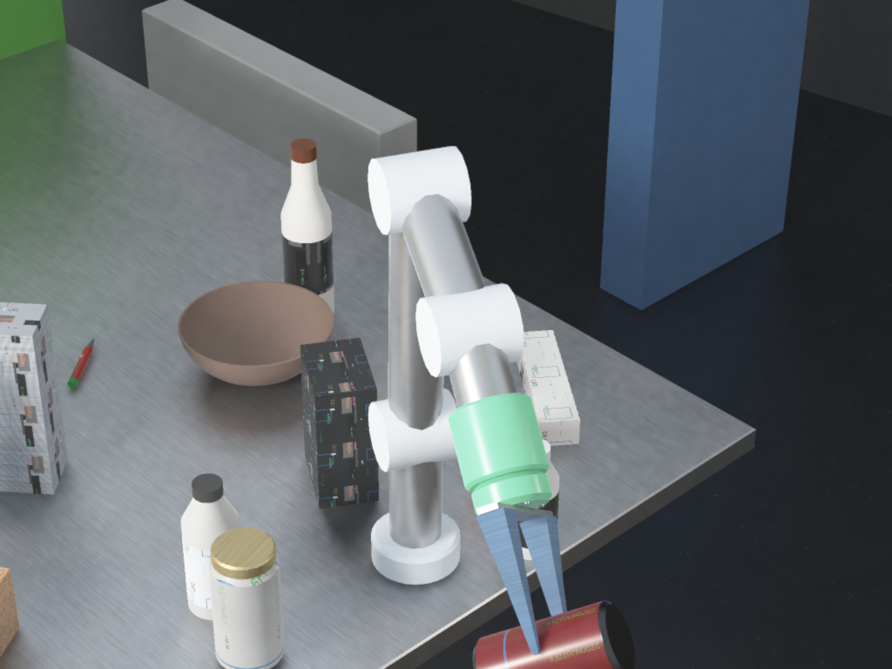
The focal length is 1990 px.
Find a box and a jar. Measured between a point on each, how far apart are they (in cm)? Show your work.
Box: at (339, 422), depth ≈ 206.3 cm
Jar: at (246, 599), depth ≈ 185.2 cm
Gap across the image ≈ 17.2 cm
Depth gap = 206.3 − 185.2 = 21.1 cm
Total distance = √(gap across the image² + depth gap²) = √(17.2² + 21.1²) = 27.2 cm
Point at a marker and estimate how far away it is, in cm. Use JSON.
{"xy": [81, 365], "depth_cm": 232.3}
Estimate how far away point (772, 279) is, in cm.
383.4
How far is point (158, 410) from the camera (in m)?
2.27
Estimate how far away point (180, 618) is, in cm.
197.7
